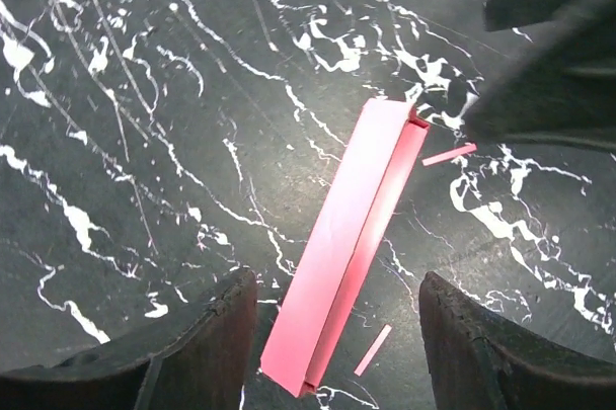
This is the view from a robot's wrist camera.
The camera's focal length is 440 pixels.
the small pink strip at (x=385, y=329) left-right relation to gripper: right
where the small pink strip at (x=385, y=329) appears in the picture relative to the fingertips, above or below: below
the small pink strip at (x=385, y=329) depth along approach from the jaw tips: 0.039 m
